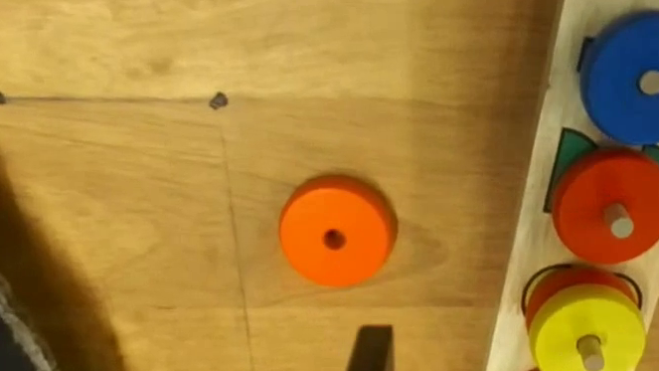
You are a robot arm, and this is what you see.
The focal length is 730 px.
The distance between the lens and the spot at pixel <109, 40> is 24 cm.
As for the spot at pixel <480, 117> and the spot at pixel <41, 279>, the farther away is the spot at pixel <41, 279>.
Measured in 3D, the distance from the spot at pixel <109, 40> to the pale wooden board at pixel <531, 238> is 14 cm.
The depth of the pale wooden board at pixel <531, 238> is 23 cm.
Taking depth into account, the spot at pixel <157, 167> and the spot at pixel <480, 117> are 11 cm apart.
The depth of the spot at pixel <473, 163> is 24 cm.
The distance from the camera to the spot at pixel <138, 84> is 24 cm.
